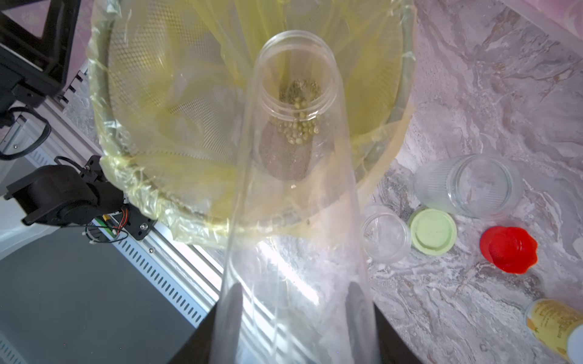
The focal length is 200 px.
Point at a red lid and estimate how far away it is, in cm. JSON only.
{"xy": [507, 244], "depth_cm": 35.4}
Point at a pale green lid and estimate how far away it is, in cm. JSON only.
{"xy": [432, 225], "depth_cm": 37.4}
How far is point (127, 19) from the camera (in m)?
0.163
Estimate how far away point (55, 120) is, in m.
0.472
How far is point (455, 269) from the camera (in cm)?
37.7
